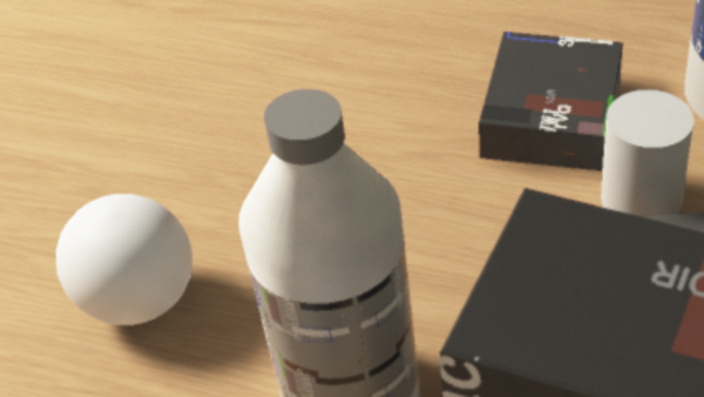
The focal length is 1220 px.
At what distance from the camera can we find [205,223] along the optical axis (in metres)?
0.699

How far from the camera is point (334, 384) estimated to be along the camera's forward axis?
54.3 centimetres

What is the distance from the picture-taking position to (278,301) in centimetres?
51.3

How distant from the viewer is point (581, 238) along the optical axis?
0.284m

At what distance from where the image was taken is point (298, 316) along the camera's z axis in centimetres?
51.4

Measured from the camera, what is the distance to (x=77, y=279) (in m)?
0.611

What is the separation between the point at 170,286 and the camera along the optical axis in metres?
0.620
